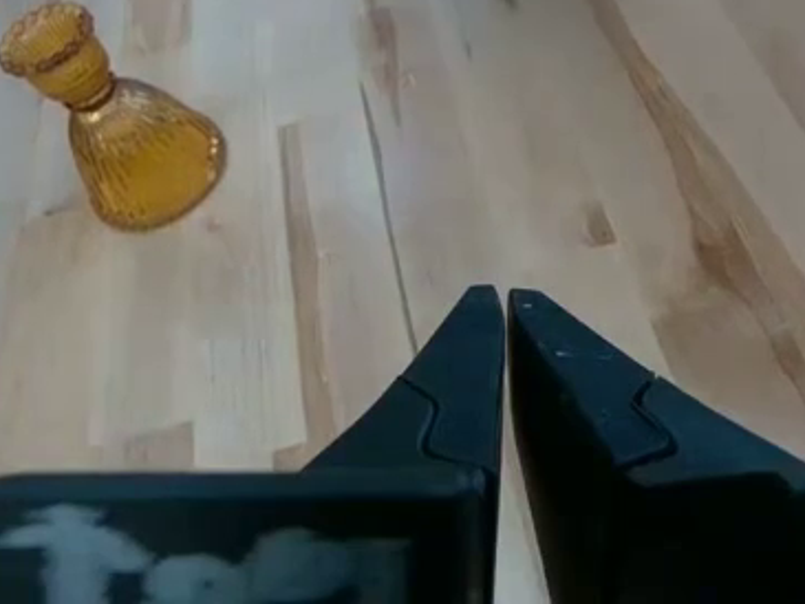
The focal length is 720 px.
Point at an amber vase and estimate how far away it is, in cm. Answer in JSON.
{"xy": [146, 144], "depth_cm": 31.3}
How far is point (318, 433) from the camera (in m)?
0.261
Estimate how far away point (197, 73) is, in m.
0.381
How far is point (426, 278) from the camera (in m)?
0.287
